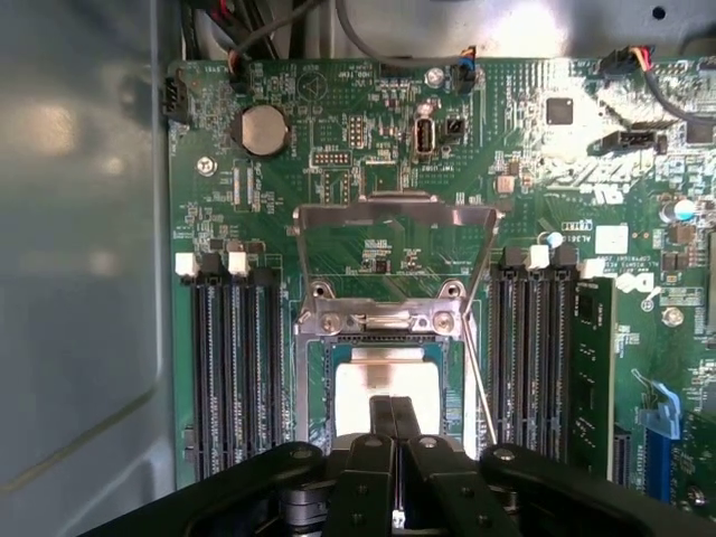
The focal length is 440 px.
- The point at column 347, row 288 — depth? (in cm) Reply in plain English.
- The depth is 18.6 cm.
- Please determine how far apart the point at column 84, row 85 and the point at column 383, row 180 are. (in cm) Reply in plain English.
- 10.9 cm or so.
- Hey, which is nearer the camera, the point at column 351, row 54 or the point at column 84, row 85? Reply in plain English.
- Pretty sure it's the point at column 84, row 85.
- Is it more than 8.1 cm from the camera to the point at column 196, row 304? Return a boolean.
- true
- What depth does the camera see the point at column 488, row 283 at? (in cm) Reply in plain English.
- It's 18.5 cm away.
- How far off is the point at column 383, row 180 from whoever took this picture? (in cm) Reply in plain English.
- Depth: 18.4 cm.
